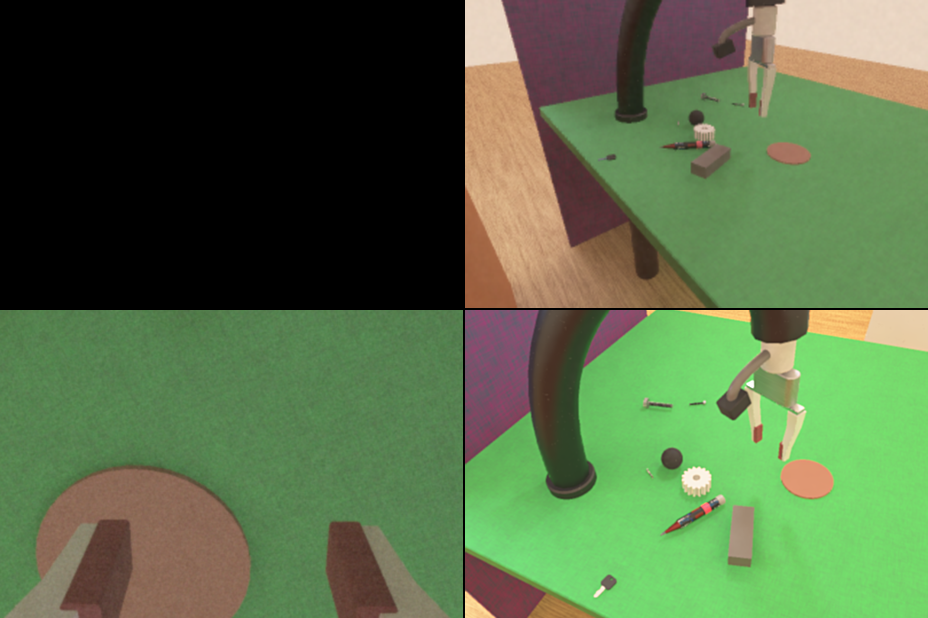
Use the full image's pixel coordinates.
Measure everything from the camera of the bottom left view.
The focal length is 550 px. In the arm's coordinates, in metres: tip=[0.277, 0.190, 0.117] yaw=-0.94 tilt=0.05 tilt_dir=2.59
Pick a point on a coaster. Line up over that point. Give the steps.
Coaster: at (168, 552)
Where the gripper would land: (240, 421)
Gap right in the picture: about -0.030 m
Gap up in the picture: about -0.058 m
Picture right, in the arm's axes = (cos(yaw), sin(yaw)) = (cos(-0.94), sin(-0.94)) = (0.590, -0.808)
Picture up, in the arm's axes = (-sin(yaw), cos(yaw)) = (0.808, 0.590)
Move = gap right * picture right + gap up * picture up = -0.030 * (0.590, -0.808) + (-0.058) * (0.808, 0.590) = (-0.065, -0.010) m
Target = tip + move = (0.277, 0.190) + (-0.065, -0.010) = (0.212, 0.180) m
Distance to move = sqrt((-0.065)^2 + (-0.010)^2) = 0.066 m
Lined up before the move (within 0.02 m)? 0.066 >= 0.02, so no
